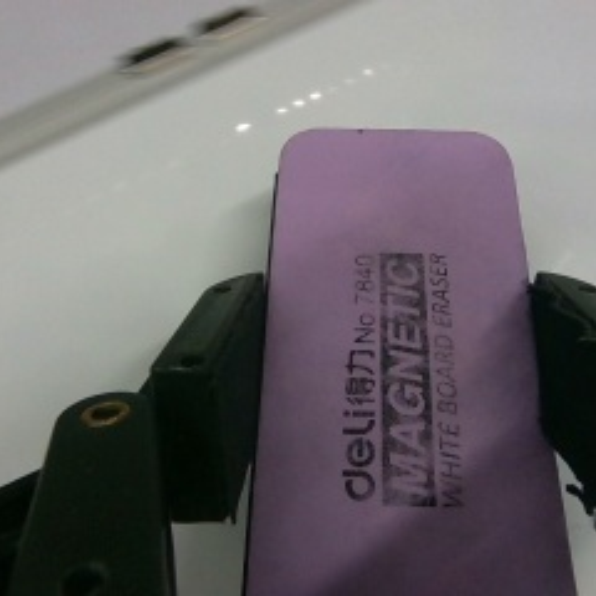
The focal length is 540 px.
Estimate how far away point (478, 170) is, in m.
0.105
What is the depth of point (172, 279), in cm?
13.6
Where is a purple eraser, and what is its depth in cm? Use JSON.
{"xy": [408, 507], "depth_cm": 7.7}
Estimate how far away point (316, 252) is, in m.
0.095
